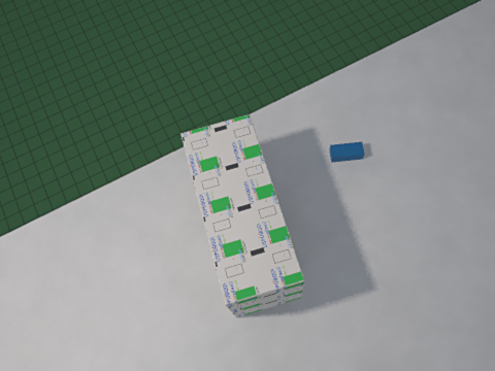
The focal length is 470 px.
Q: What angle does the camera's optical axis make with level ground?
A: 68°
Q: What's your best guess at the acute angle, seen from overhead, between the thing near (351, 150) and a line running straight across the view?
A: 5°
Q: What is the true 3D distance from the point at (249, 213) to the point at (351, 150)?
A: 237 mm
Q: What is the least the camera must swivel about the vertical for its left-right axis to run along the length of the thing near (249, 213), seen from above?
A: 74°
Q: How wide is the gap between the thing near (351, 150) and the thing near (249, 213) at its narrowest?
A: 114 mm
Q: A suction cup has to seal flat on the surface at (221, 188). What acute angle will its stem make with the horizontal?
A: 90°
